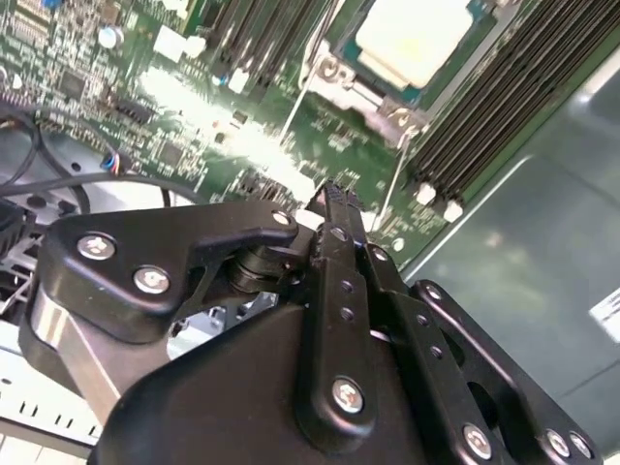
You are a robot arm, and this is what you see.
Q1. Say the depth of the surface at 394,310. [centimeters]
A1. 9.6 cm

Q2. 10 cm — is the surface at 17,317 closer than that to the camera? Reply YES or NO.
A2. NO

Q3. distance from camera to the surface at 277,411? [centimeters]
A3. 6.1 cm

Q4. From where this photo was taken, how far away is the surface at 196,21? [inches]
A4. 6.2 in

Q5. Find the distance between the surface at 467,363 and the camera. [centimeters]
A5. 10.2 cm

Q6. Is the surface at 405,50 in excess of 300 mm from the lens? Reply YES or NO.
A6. NO

